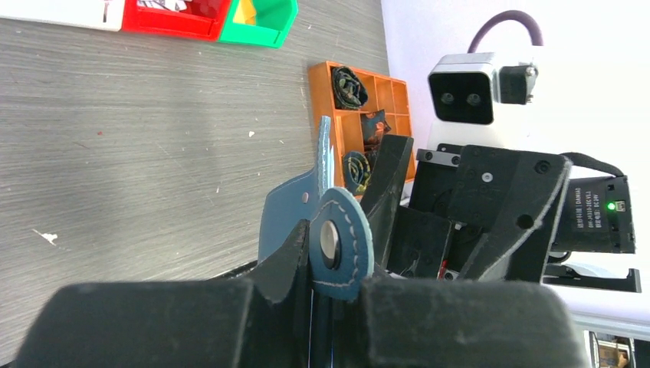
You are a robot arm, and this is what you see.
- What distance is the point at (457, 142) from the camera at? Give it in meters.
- 0.240 m
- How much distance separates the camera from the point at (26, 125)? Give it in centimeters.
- 30.2 cm
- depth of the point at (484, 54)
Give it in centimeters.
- 21.2 cm
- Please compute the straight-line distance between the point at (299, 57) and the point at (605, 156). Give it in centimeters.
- 65.4 cm
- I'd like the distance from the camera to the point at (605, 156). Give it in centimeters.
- 67.5 cm
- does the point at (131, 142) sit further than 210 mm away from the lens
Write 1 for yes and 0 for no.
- 1
